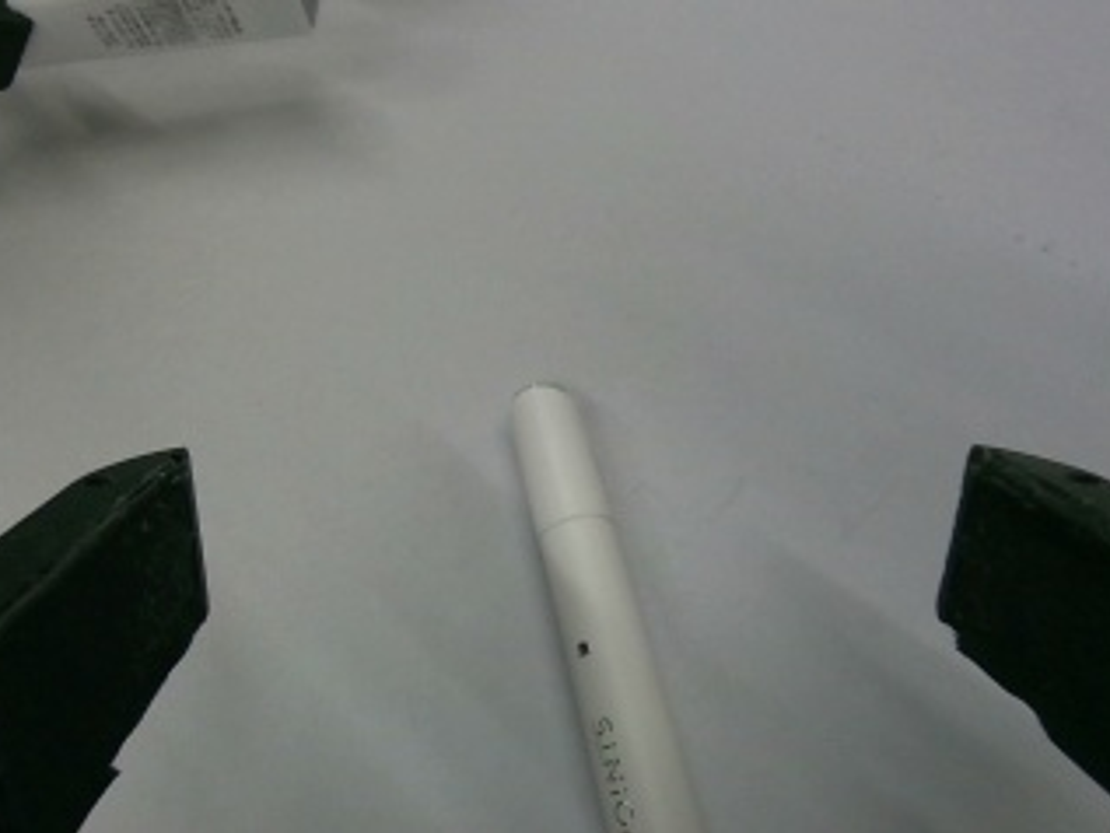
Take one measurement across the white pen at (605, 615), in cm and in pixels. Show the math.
Real span ≈ 1.2 cm
Endpoints: (557, 630), (637, 606)
Span in pixels = √((637 - 557)² + (630 - 606)²) = 84 px
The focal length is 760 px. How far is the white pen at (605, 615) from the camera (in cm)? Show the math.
Distance from the camera = focal length × real span / span in pixels = 760 × 1.2 / 84 = 10.9 cm
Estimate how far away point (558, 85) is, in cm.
19.5
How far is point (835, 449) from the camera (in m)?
0.13
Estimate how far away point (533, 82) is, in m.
0.20
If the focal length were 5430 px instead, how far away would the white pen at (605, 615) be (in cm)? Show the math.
Distance from the camera = focal length × real span / span in pixels = 5430 × 1.2 / 84 = 77.6 cm
